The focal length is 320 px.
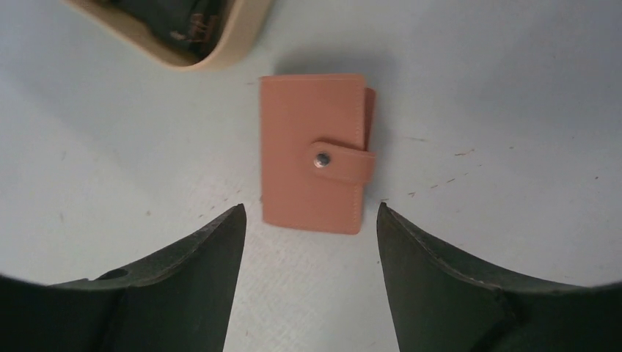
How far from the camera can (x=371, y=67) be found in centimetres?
20.3

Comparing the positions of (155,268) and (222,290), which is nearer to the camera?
(155,268)

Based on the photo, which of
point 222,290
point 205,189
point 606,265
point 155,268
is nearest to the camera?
point 155,268

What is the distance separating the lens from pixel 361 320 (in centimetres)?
25.5

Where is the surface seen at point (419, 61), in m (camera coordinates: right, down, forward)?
(0.065, -0.070, 0.194)

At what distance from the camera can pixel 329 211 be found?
0.690 feet

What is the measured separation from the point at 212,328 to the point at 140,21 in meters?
0.21

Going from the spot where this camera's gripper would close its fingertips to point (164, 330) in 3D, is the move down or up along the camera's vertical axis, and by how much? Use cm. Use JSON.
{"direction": "down", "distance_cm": 1.7}

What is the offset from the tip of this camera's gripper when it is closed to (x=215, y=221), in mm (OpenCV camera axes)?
(-36, 1, -28)

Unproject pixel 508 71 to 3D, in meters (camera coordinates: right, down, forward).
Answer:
(0.113, -0.061, 0.182)

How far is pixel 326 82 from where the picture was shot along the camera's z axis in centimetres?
19.0

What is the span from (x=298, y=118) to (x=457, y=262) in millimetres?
141

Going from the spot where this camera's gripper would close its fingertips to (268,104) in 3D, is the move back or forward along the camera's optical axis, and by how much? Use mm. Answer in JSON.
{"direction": "forward", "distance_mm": 60}

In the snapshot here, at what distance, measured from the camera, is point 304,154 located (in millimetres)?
206

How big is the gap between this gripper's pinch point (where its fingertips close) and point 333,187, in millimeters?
59

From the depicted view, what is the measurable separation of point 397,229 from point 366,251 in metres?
0.13

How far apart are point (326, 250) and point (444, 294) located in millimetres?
176

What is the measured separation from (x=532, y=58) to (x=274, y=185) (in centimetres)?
17.4

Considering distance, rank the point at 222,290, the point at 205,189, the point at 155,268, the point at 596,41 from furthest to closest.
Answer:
1. the point at 205,189
2. the point at 596,41
3. the point at 222,290
4. the point at 155,268

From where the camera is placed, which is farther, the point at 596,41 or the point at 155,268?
the point at 596,41

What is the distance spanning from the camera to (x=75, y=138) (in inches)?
11.44

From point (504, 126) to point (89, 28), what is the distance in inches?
12.53

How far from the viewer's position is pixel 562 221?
19.5 centimetres

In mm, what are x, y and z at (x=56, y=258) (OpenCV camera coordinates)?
(-285, 91, 345)

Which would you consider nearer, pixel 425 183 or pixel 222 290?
pixel 222 290

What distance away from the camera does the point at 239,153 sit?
0.807ft

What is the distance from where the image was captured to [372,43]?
7.83 inches
